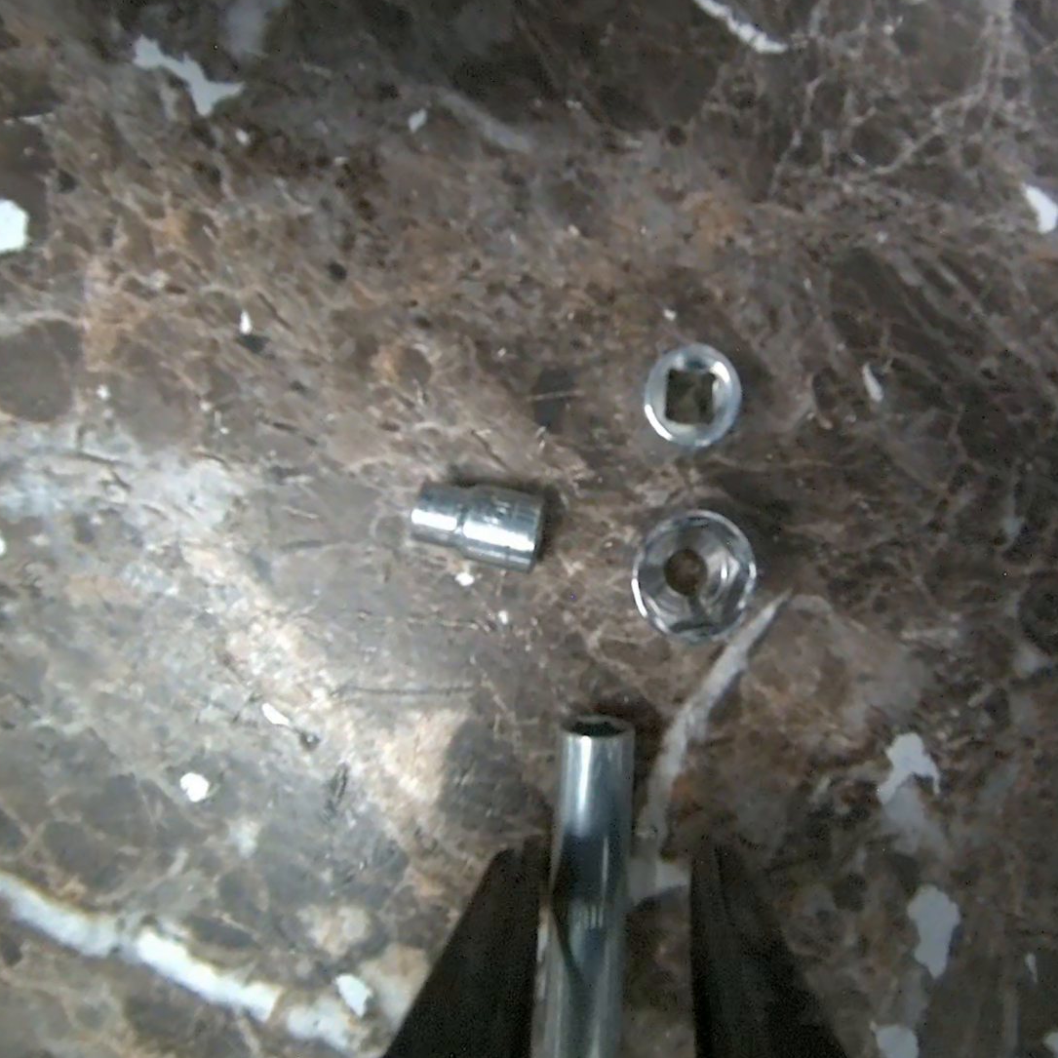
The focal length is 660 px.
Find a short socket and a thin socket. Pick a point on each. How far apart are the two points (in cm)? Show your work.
Short socket: pixel (489, 521), depth: about 9.4 cm
Thin socket: pixel (579, 1021), depth: about 9.5 cm
Gap in the image plane: about 6.9 cm
Depth gap = 9.5 - 9.4 = 0.1 cm
Total distance = sqrt(gap in the image plane^2 + depth gap^2) = sqrt(6.9^2 + 0.1^2) = 6.9 cm
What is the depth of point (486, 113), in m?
0.106
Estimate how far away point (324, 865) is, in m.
0.103
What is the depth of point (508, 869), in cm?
8.5
